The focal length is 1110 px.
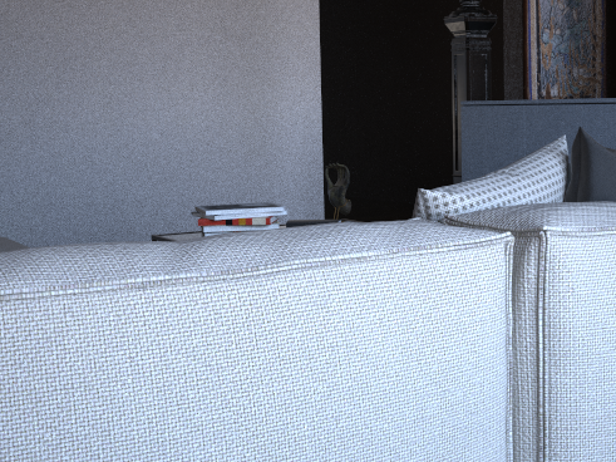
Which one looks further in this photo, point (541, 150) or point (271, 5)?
point (271, 5)

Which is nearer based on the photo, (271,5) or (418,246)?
(418,246)

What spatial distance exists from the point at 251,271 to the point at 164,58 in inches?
217

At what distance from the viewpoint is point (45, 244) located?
6554 mm

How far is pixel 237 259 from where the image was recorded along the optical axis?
146cm

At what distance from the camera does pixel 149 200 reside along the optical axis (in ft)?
22.4

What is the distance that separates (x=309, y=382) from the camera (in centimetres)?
144

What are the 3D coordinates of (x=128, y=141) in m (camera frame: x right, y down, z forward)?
(-1.07, -0.54, 6.72)

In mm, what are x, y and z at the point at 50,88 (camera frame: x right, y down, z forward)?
(-1474, -820, 6483)

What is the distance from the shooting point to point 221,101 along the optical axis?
22.9 ft

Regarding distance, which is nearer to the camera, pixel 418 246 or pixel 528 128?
pixel 418 246

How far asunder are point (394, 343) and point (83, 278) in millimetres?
426

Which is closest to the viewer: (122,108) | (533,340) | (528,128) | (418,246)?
(418,246)

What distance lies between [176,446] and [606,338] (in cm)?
70

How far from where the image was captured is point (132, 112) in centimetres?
672

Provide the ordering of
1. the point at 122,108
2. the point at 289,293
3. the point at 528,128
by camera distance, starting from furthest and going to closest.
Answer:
the point at 122,108
the point at 528,128
the point at 289,293

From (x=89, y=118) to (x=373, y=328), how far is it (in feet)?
17.5

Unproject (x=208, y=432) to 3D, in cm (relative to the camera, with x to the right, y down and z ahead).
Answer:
(-12, 24, 137)

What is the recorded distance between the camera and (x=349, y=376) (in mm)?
1467

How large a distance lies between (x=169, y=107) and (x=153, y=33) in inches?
17.9

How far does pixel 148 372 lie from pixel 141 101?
218 inches

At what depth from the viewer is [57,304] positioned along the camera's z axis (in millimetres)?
1320

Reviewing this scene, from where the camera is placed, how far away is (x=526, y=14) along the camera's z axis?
313 inches
